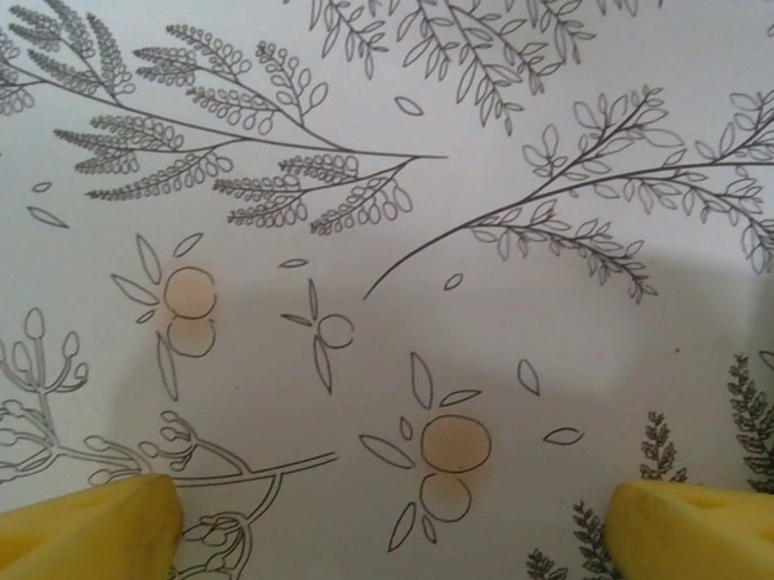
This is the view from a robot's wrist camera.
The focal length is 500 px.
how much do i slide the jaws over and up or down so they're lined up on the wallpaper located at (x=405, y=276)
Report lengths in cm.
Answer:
0.4 to the left, 3.7 up
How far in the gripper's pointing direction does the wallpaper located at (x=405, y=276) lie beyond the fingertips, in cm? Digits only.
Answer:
1.7
